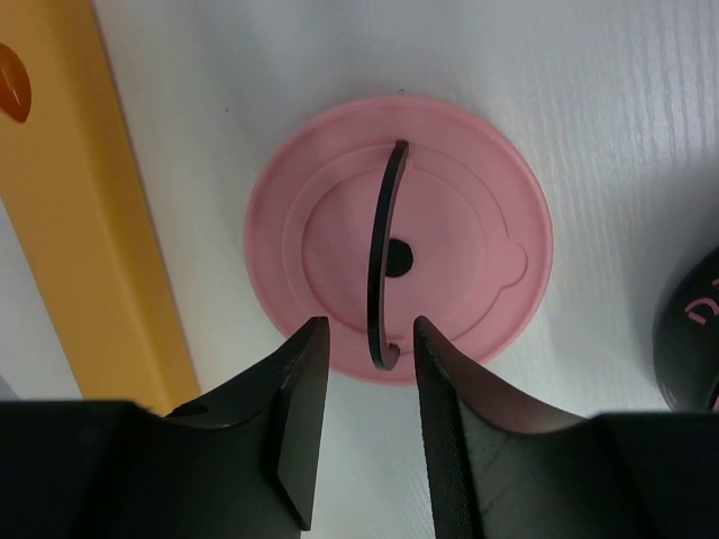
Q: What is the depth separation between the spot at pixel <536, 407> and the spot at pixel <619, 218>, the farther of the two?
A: I'd say 98 mm.
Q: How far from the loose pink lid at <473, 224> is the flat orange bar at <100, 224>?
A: I'd say 148 mm.
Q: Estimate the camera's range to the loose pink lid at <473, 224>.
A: It's about 166 mm away.
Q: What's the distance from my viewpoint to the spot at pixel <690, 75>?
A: 151 mm from the camera.
